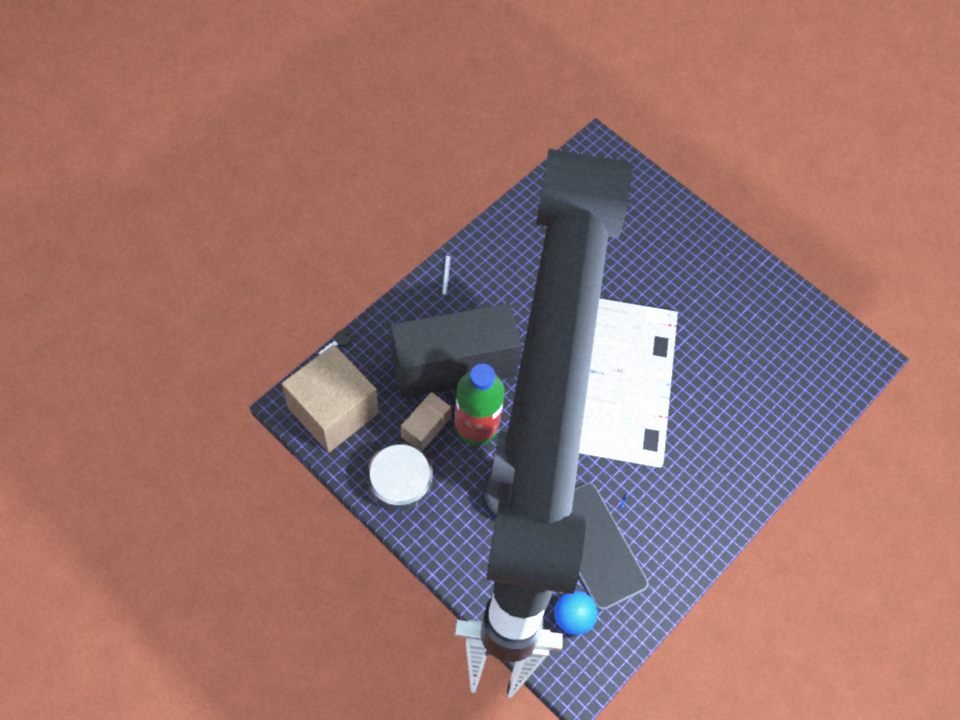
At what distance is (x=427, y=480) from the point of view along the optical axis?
1.358 m

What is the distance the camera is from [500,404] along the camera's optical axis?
1.332m

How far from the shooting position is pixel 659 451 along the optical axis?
141.8 centimetres

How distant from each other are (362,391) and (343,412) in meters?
0.038

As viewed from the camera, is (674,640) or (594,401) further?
(674,640)

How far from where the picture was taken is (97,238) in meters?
2.454

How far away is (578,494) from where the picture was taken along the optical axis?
138.9cm

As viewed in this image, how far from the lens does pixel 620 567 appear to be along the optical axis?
1.348m

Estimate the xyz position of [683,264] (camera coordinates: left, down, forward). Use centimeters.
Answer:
(-30.3, -14.2, 156.6)

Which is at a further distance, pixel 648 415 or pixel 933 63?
pixel 933 63

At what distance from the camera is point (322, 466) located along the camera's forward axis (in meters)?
1.396

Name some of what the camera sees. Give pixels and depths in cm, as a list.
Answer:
- can (399,477): 135.8 cm

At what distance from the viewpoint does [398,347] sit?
1.373m

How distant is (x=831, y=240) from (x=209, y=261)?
4.879 ft

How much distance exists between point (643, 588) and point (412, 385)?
401 millimetres

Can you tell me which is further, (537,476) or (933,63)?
(933,63)

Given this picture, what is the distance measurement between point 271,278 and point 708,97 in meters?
1.223

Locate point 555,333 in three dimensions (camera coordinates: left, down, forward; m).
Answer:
(-0.057, -0.020, 0.798)
